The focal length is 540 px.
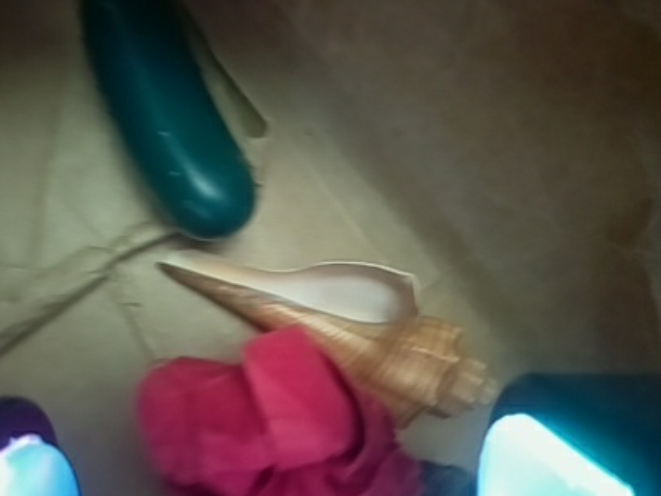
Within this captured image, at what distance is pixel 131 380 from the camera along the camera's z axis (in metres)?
0.130

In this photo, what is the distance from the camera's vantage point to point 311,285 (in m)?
0.138

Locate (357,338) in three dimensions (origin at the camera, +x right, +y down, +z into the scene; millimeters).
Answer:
(6, 21, 128)

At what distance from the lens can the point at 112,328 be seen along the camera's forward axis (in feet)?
0.423

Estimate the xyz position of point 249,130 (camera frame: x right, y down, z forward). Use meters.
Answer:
(-0.020, -0.029, 0.133)

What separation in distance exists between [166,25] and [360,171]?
63 mm

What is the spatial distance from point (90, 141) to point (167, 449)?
8.4 centimetres

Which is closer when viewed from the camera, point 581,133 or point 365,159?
point 581,133

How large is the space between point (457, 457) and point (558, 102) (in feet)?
0.302

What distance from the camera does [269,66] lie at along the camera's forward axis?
5.70 inches

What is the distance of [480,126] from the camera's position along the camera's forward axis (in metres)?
0.136

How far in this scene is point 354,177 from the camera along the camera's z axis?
0.151m

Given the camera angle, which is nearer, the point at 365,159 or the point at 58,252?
the point at 58,252

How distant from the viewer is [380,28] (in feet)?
0.439

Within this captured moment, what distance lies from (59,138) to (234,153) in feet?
0.159

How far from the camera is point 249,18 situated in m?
0.143

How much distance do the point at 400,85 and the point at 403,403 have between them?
0.078 meters

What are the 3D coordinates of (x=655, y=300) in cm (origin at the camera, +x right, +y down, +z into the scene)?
(7.0, 1.1, 12.4)

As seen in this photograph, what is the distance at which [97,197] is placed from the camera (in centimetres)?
13.0

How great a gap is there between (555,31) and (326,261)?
0.074 meters
